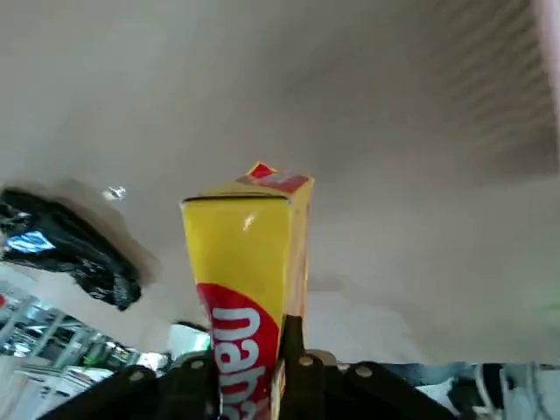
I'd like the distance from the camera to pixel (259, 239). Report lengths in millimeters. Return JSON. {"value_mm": 103}
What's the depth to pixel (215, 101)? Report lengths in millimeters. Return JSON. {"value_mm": 407}
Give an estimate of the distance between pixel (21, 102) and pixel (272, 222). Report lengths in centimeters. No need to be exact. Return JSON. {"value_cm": 58}
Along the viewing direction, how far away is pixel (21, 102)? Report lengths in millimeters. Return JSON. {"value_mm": 502}
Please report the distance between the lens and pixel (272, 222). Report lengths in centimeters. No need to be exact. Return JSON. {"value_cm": 10}
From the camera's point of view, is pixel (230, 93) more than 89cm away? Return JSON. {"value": false}
